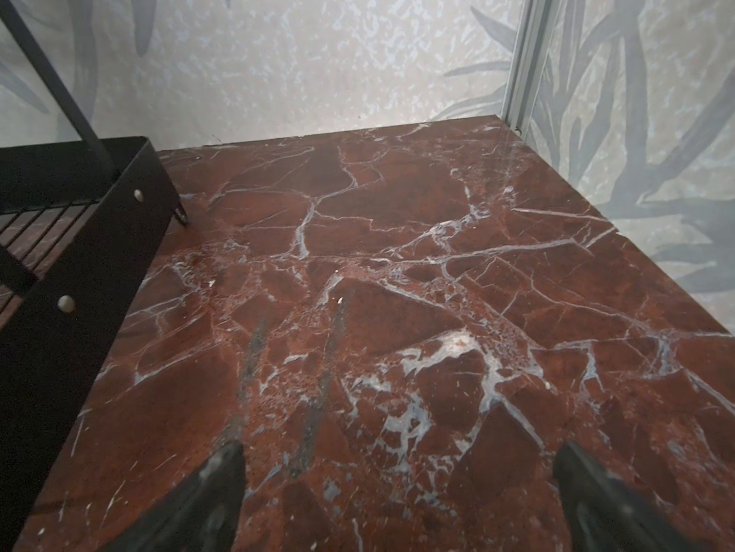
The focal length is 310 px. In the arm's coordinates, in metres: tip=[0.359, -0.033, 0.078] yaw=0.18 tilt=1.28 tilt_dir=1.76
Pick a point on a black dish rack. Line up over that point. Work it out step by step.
Black dish rack: at (50, 267)
Where the gripper would land: (402, 513)
Error right in the image ≈ -0.168 m
Error up in the image ≈ 0.075 m
Image right, in the arm's axes = (cos(yaw), sin(yaw)) = (cos(0.18), sin(0.18)) = (0.984, 0.179)
Image up, in the arm's axes = (-sin(yaw), cos(yaw)) = (-0.179, 0.984)
Move = error right × image right + error up × image up = -0.168 × (0.984, 0.179) + 0.075 × (-0.179, 0.984) = (-0.179, 0.044) m
Target = tip + move = (0.359, -0.033) + (-0.179, 0.044) = (0.180, 0.011) m
Length of the move = √((-0.179)² + 0.044²) = 0.184 m
Lined up already (within 0.02 m)? 0.184 ≥ 0.02, so no
